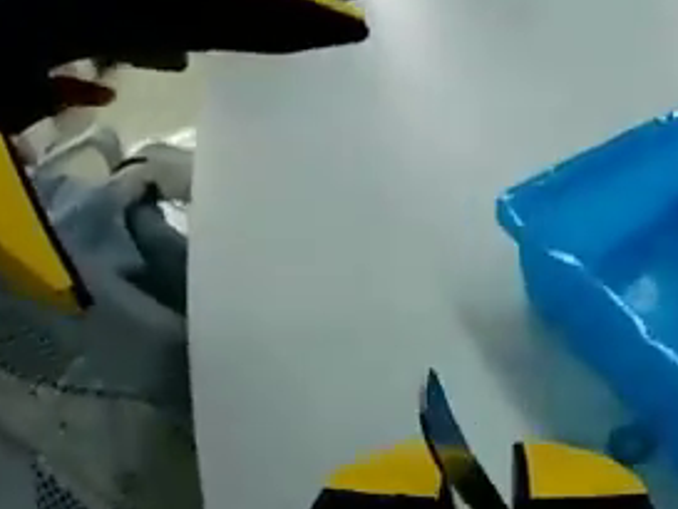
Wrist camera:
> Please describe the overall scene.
The view looks down on a plain, pale surface with a blue open container on the right. Black and yellow parts appear at the upper left and along the bottom edge, where a dark, pointed object is also visible. Beyond the left edge of the surface, there is a blurry area of grey and whitish material.
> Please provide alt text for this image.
A blue container rests on a pale surface, with black and yellow gripper parts and a pointed blade-like object in the foreground.
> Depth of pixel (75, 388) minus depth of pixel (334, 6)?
5.6 cm
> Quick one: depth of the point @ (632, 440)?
15.4 cm
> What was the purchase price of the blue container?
The photo cannot show that.
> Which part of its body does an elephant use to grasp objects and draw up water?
An elephant uses its trunk to grasp objects and draw up water.
